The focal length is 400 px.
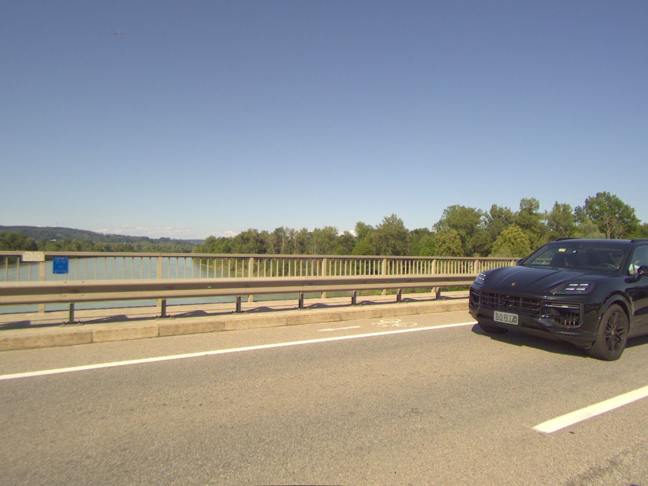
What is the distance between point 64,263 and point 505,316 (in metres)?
7.31

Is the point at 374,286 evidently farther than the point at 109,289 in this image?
Yes

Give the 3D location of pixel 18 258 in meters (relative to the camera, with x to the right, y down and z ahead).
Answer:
(-4.90, 0.24, 6.15)

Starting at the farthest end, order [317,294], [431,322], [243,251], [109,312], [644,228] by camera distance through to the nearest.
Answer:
[644,228], [317,294], [243,251], [431,322], [109,312]

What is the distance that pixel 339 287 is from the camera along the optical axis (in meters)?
8.12

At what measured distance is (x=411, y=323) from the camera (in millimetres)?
7738

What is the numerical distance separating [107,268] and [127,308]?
78 centimetres

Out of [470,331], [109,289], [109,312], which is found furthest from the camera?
[470,331]

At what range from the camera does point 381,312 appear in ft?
27.6

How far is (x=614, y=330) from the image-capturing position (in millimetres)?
5893

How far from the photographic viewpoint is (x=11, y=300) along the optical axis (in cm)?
511

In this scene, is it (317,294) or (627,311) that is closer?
(627,311)

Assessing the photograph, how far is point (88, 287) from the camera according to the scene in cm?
565

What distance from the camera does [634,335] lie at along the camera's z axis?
737 centimetres

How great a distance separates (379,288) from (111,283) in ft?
22.0

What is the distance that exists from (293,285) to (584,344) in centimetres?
462

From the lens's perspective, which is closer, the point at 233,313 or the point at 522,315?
the point at 522,315

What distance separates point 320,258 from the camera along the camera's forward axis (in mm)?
9569

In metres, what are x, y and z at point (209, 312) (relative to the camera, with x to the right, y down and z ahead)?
(-2.04, 1.18, 6.99)

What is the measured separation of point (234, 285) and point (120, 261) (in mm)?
2202

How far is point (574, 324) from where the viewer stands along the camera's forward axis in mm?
5720

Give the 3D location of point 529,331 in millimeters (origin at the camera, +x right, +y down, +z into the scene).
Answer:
(3613, 1511, 7221)

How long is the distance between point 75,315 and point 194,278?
6.35ft
